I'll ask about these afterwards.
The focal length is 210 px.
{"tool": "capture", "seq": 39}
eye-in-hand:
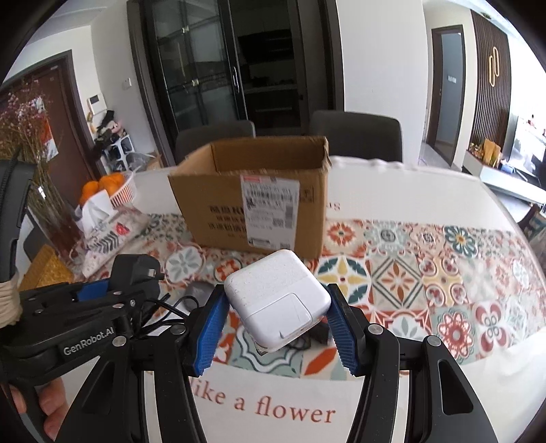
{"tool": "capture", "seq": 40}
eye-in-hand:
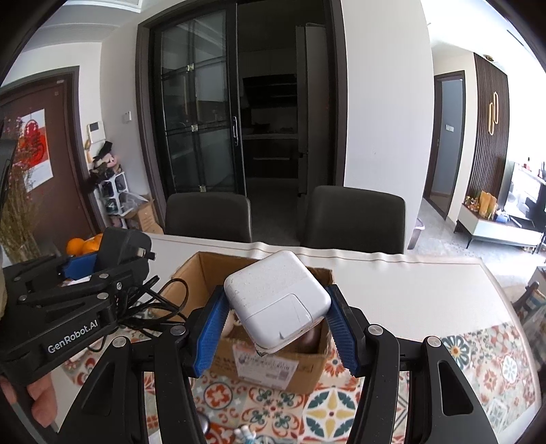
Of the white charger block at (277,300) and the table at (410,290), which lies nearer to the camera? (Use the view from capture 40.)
the white charger block
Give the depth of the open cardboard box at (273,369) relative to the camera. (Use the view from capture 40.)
8.6 inches
